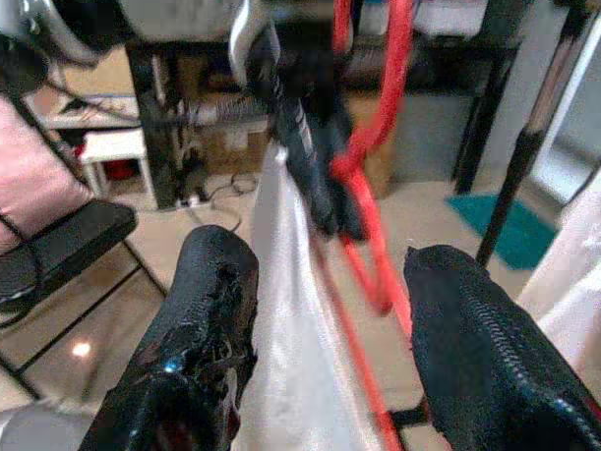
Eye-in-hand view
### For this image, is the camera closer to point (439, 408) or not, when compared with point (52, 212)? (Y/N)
Y

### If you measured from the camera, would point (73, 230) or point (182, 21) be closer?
point (182, 21)

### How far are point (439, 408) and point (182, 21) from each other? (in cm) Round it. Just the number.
24

